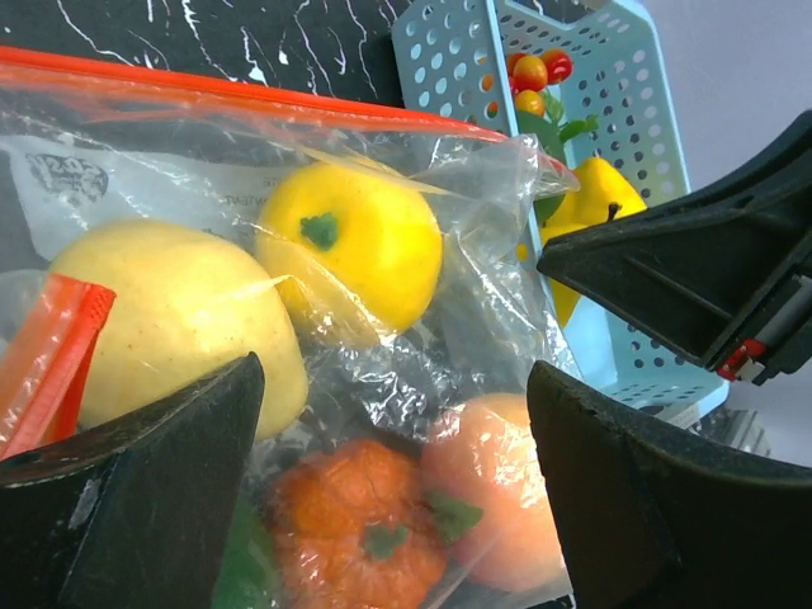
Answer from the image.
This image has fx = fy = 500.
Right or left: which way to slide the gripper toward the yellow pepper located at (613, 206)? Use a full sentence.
With the gripper as reference, the yellow pepper located at (613, 206) sits to the right.
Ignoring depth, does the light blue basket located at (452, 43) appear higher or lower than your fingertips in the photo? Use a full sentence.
The light blue basket located at (452, 43) is higher in the photo.
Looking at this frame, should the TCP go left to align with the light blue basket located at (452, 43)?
No.
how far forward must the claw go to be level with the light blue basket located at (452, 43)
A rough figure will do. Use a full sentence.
Along the gripper's pointing direction, the light blue basket located at (452, 43) lies ahead of the fingertips by 190 millimetres.
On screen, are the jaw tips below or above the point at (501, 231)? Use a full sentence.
The jaw tips appear below the point at (501, 231) in the photo.
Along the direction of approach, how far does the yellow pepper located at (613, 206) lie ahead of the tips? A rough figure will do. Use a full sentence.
Measured along the approach axis, the fingertips are short of the yellow pepper located at (613, 206) by 152 millimetres.
